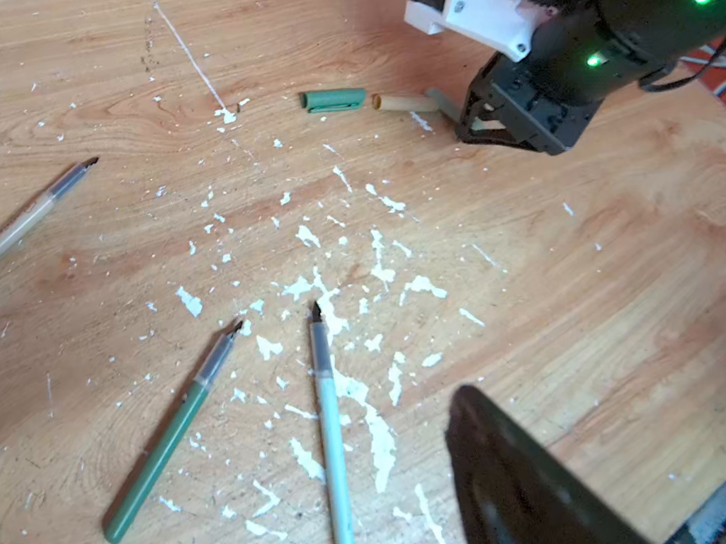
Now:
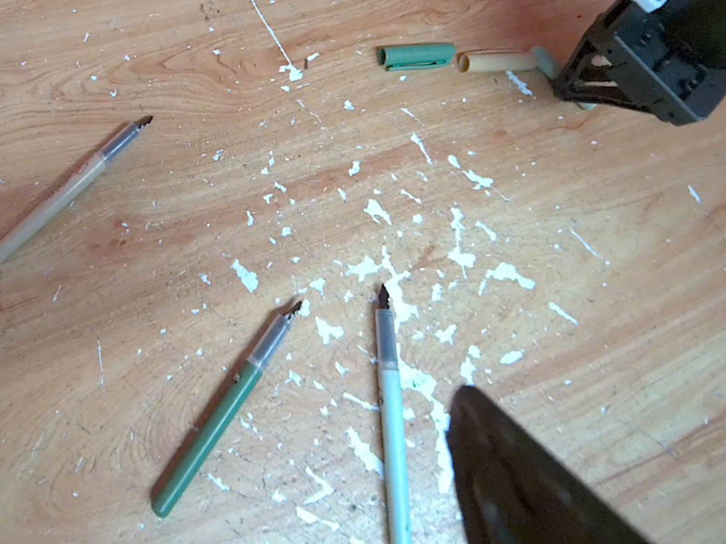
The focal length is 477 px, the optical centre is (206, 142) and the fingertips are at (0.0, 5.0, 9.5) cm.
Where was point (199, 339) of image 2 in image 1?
[147, 365]
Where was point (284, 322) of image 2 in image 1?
[227, 342]
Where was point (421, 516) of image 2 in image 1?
[361, 516]
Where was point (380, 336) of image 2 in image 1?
[316, 348]
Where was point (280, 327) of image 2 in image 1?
[224, 346]
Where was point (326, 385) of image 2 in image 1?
[268, 399]
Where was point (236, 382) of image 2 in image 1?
[185, 402]
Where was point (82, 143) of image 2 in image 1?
[30, 184]
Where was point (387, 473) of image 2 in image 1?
[328, 478]
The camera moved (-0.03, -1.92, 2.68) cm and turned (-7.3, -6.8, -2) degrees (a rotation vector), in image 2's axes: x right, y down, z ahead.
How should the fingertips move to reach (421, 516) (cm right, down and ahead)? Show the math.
Match in image 1: (361, 516)
Lens distortion: small
Corrected for the turn = (361, 516) rotated by (7.3, 6.8, 2) degrees = (398, 445)
Disparity in y = 445 - 516 = -71 px
Pixels from centre = 445 - 142 = 303 px
Depth = (focal length * move down - pixels from centre * move ahead) / disparity = (477 * (-1.92) - 303 * 2.68) / (-71) = (-915.84 - 812.04) / (-71) = -1727.88 / (-71) = 24.3 cm
Right of the camera: about 11.0 cm
Down from the camera: about 17.8 cm
Offset = (right, down, depth) - fingertips = (11.0, 17.8, 24.3) - (0.0, 5.0, 9.5) = (11.0, 12.8, 14.8) cm
Would closing now pinch that exact spot? no
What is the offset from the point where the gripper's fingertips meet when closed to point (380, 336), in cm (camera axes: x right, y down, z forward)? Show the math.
Match in image 1: (316, 348)
Lens distortion: small
Corrected for the turn = (316, 348) rotated by (7.3, 6.8, 2) degrees = (365, 289)
Disparity in y = 289 - 336 = -47 px
Pixels from centre = 289 - 142 = 147 px
Depth = (focal length * move down - pixels from centre * move ahead) / disparity = (477 * (-1.92) - 147 * 2.68) / (-47) = (-915.84 - 393.96) / (-47) = -1309.8 / (-47) = 27.9 cm
Right of the camera: about 10.2 cm
Down from the camera: about 10.6 cm
Offset = (right, down, depth) - fingertips = (10.2, 10.6, 27.9) - (0.0, 5.0, 9.5) = (10.2, 5.6, 18.4) cm
Would closing now pinch that exact spot? no
